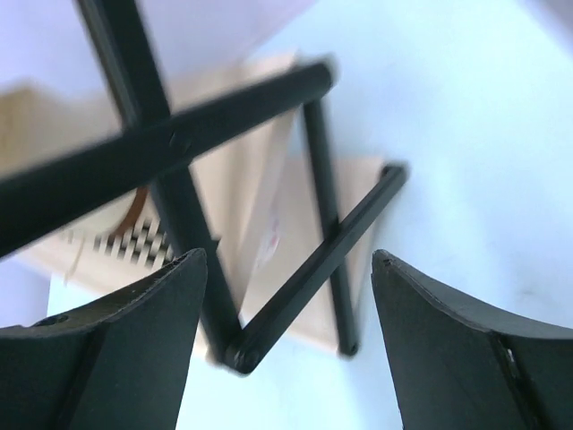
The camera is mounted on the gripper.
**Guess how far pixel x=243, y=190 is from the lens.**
258 millimeters

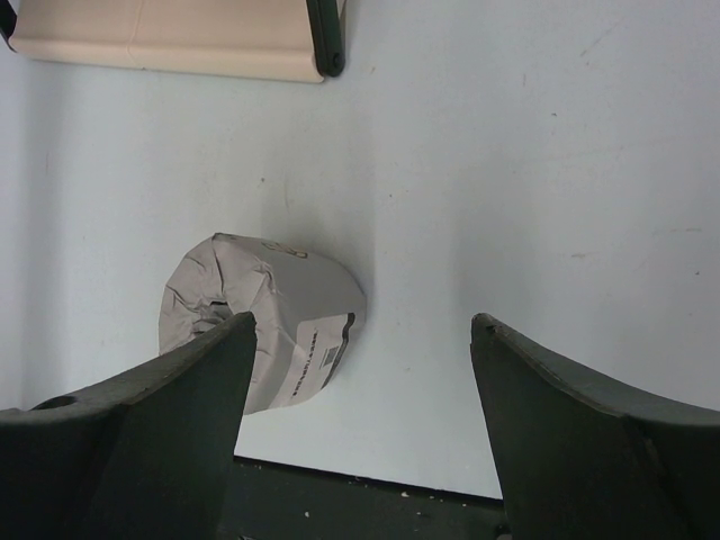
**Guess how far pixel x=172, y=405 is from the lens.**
86 millimeters

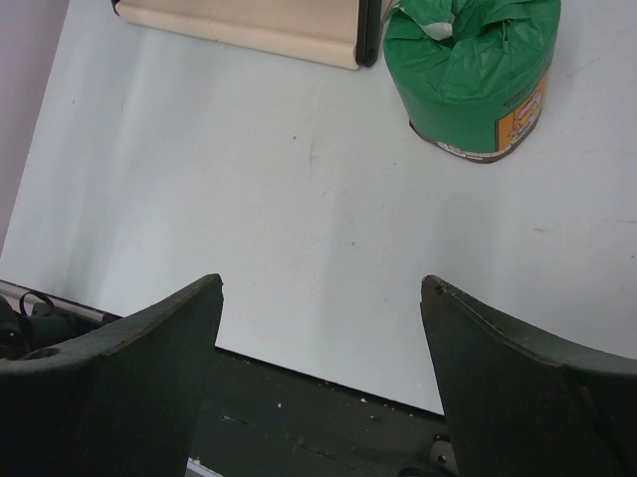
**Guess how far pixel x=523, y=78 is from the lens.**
238 millimeters

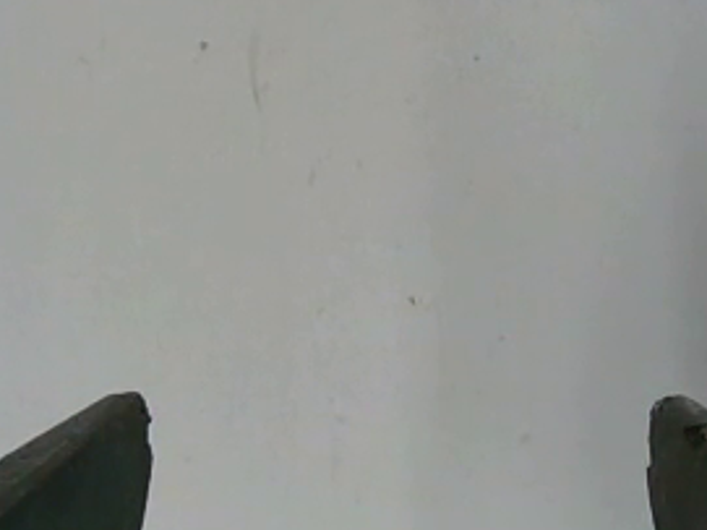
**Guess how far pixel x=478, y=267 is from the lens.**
350 millimeters

